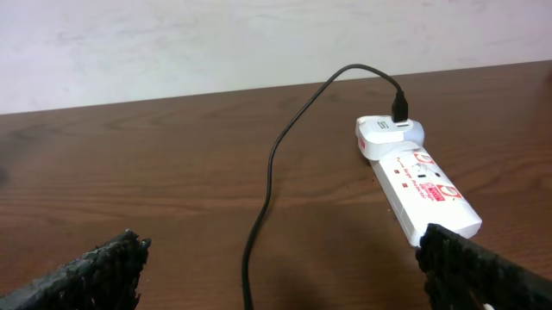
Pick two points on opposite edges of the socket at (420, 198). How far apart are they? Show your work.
Physical span: about 6.6 cm
Edge pixels: (394, 211), (451, 183)
Apparent span = sqrt((451 - 394)^2 + (211 - 183)^2) = 64 px
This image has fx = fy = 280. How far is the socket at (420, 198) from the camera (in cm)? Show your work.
Depth = focal length * physical span / apparent span = 280 * 6.6 / 64 = 28.9 cm
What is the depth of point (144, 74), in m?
0.581
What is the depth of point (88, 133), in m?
0.515
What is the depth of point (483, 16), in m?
0.524
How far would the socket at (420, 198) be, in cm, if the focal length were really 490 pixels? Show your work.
Depth = focal length * physical span / apparent span = 490 * 6.6 / 64 = 50.5 cm
